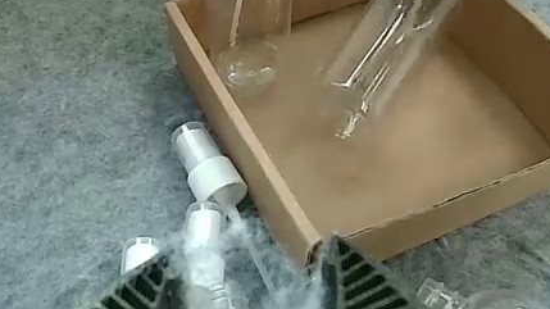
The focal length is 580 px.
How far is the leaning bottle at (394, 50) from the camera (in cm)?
31.9
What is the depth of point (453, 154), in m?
0.275
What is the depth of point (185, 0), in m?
0.284
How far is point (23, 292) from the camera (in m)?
0.242
